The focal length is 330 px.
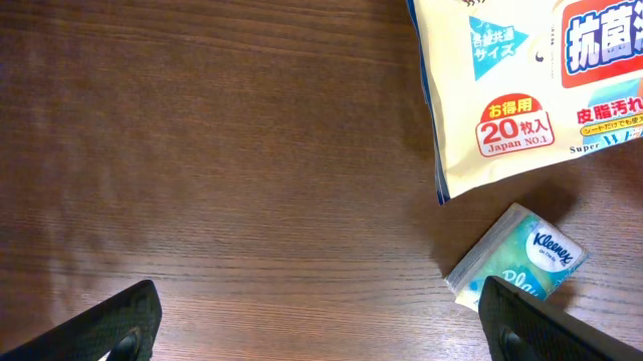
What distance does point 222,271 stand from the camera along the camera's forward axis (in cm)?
23.6

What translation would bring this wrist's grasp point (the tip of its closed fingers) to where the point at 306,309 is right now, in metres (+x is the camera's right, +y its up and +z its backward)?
(-0.011, -0.063, -0.150)

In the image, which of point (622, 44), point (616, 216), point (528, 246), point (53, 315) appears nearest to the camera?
point (622, 44)

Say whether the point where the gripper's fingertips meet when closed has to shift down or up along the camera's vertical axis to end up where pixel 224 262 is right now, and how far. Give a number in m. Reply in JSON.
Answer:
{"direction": "down", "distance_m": 0.025}

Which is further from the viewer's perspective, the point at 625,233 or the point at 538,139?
the point at 625,233

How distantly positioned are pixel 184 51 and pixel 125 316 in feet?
0.539

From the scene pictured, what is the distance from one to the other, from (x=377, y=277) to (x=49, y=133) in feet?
0.787

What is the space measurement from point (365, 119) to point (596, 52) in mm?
125

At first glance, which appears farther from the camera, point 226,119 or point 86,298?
point 86,298

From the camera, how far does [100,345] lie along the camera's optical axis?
7.1 cm

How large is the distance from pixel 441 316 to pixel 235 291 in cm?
15.6

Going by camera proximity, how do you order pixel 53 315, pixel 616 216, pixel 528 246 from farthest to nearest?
1. pixel 53 315
2. pixel 616 216
3. pixel 528 246

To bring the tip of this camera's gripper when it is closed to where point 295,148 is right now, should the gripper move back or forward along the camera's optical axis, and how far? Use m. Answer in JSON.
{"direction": "forward", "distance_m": 0.116}

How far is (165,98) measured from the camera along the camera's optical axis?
0.202m

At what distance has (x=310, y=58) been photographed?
0.196 meters

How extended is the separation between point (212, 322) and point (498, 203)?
22.6 centimetres

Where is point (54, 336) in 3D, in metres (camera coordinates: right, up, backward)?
(-0.053, -0.031, -0.063)

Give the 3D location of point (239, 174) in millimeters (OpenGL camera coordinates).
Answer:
(-55, 4, -216)

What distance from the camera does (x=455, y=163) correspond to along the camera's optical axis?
193mm

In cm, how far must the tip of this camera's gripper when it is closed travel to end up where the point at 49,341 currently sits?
6.1

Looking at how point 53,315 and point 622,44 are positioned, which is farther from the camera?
point 53,315

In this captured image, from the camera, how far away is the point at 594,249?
0.759 ft

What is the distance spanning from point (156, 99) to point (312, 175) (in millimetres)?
109

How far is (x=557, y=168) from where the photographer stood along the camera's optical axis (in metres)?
0.215

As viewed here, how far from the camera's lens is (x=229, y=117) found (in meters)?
0.206

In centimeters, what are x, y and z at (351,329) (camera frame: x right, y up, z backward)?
(2.2, -11.4, -25.0)

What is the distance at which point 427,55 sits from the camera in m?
0.176
